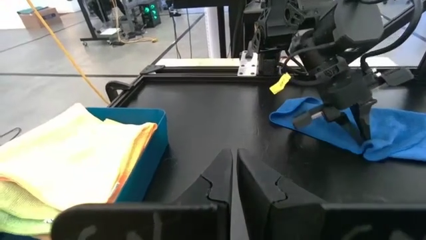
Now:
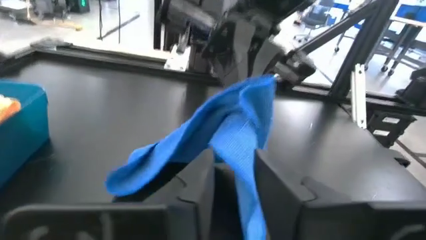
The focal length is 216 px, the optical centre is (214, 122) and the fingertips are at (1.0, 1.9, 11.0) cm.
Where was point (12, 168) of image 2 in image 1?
[154, 166]
